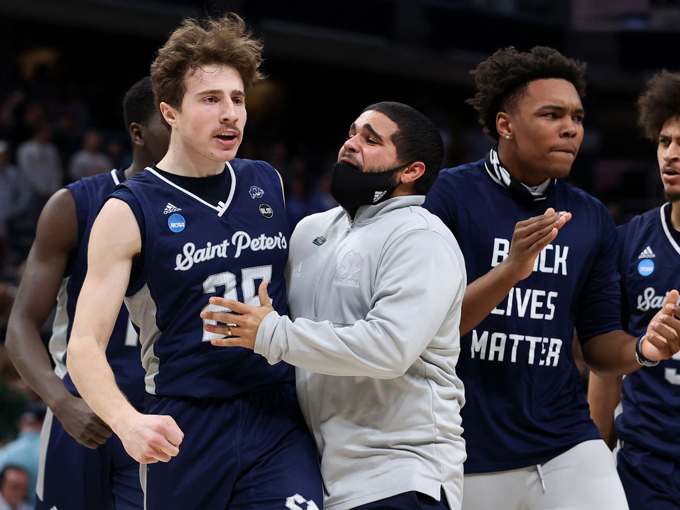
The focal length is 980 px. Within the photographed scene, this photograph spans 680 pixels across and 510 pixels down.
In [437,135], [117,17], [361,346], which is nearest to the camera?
[361,346]

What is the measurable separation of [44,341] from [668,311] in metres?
4.08

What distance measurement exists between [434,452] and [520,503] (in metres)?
0.94

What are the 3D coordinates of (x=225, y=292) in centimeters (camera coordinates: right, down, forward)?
(-40, 13, 341)

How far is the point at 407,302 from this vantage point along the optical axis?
10.5 ft

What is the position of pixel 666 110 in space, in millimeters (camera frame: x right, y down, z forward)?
(1583, -702, 4732)

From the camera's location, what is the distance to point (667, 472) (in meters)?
4.31

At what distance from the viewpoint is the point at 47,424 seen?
4.56m

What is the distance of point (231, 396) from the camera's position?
3370 millimetres

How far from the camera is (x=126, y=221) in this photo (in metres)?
3.28

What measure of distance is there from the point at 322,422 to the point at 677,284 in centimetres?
195

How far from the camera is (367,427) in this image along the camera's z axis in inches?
132

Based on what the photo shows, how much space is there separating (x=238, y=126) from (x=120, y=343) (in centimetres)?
139

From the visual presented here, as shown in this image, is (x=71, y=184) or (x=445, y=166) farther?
(x=445, y=166)

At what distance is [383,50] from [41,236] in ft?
49.1

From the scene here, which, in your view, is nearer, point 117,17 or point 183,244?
point 183,244

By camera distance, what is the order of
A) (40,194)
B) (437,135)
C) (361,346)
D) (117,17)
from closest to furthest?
(361,346), (437,135), (40,194), (117,17)

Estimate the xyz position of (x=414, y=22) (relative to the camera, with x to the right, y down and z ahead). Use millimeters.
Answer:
(1396, -4355, 18339)

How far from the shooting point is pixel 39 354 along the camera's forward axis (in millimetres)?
4178

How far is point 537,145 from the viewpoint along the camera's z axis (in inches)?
165

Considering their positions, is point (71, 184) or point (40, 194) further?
point (40, 194)

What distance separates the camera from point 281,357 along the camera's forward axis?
10.4 feet

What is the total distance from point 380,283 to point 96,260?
3.09 ft
